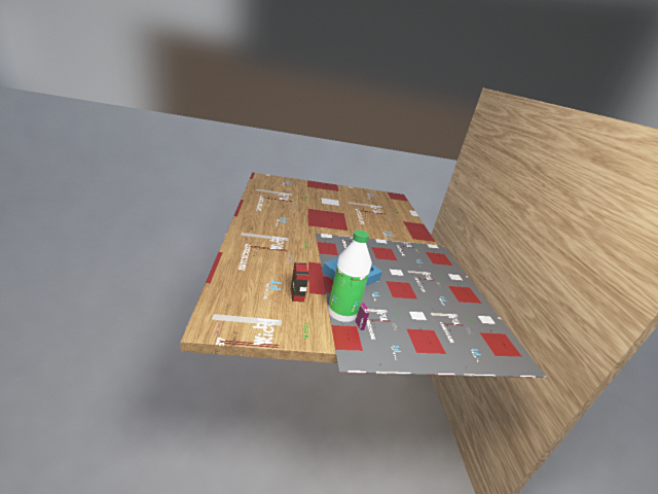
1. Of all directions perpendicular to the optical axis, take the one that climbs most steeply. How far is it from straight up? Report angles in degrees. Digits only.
29
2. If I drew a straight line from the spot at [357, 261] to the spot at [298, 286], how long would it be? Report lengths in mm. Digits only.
153
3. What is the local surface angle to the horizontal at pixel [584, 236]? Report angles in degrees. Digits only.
90
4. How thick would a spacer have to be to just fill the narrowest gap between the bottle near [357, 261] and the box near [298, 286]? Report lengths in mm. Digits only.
54
